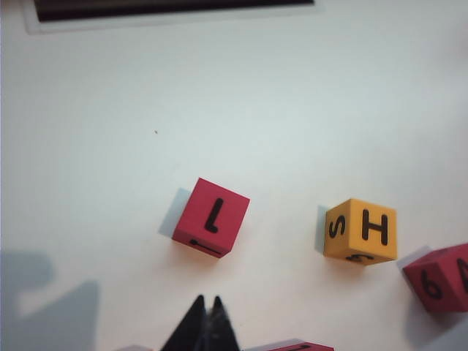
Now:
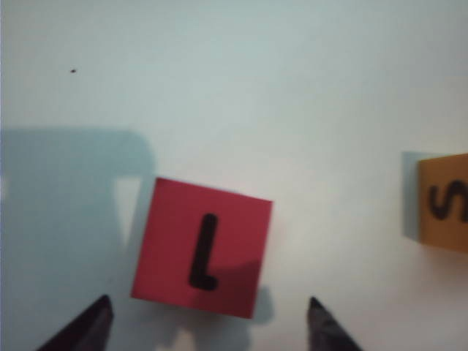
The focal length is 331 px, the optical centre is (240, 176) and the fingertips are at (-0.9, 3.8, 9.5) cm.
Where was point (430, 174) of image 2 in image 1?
[330, 216]
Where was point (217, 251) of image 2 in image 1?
[220, 216]
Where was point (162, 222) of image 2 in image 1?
[197, 197]
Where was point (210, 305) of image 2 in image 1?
[213, 240]
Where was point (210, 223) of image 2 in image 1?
[220, 203]
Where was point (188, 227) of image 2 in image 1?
[209, 202]
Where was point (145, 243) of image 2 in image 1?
[187, 205]
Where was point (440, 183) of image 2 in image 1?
[334, 219]
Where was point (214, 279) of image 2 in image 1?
[216, 228]
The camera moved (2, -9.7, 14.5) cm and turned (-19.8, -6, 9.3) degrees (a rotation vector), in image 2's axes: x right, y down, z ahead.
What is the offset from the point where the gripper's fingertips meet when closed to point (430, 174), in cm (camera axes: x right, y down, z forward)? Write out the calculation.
Match in image 1: (330, 216)
Lens distortion: small
With the camera's turn undone = (330, 216) rotated by (19.8, 6, -9.3) degrees = (368, 81)
Shift in y = 81 - 174 = -93 px
Pixels from centre = 81 - 176 = -95 px
Depth = (focal length × move down - pixels from centre × move ahead) / shift = (331 × (-9.7) - (-95) × 14.5) / (-93) = (-3210.7 - (-1377.5)) / (-93) = -1833.2 / (-93) = 19.7 cm
Right of the camera = (x - centre x) × depth / focal length = (430 - 240) × 19.7 / 331 = 11.3 cm
Down from the camera = (y - centre y) × depth / focal length = (174 - 176) × 19.7 / 331 = -0.1 cm
Offset = (right, down, depth) - fingertips = (11.3, -0.1, 19.7) - (-0.9, 3.8, 9.5) = (12.2, -3.9, 10.2) cm
Would the fingertips close on that exact spot? no
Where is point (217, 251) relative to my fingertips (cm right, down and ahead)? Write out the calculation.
Match in image 1: (220, 216)
Lens distortion: small
With the camera's turn undone = (220, 216) rotated by (19.8, 6, -9.3) degrees = (252, 100)
Shift in y = 100 - 251 = -151 px
Pixels from centre = 100 - 176 = -76 px
Depth = (focal length × move down - pixels from centre × move ahead) / shift = (331 × (-9.7) - (-76) × 14.5) / (-151) = (-3210.7 - (-1102)) / (-151) = -2108.7 / (-151) = 14.0 cm
Right of the camera = (x - centre x) × depth / focal length = (217 - 240) × 14.0 / 331 = -1.0 cm
Down from the camera = (y - centre y) × depth / focal length = (251 - 176) × 14.0 / 331 = 3.2 cm
Offset = (right, down, depth) - fingertips = (-1.0, 3.2, 14.0) - (-0.9, 3.8, 9.5) = (-0.1, -0.6, 4.5) cm
Would the fingertips close on that exact spot? no
